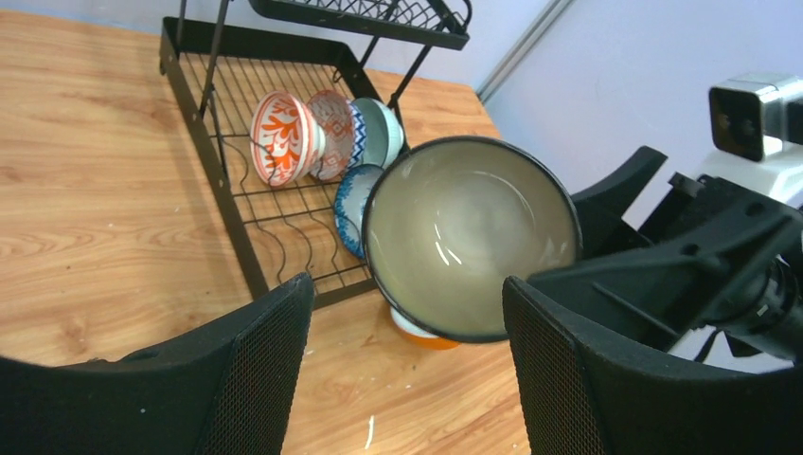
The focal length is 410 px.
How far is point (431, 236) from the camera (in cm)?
25.6
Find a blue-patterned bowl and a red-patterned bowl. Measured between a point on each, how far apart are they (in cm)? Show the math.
Blue-patterned bowl: at (349, 205), depth ≈ 53.8 cm
Red-patterned bowl: at (281, 136), depth ≈ 53.7 cm
Offset across the image ≈ 12.7 cm
Depth offset = 53.8 − 53.7 = 0.1 cm
Straight-line distance = √(offset across the image² + depth offset²) = √(12.7² + 0.1²) = 12.7 cm
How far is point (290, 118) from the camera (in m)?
0.525
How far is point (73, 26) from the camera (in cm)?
51.1
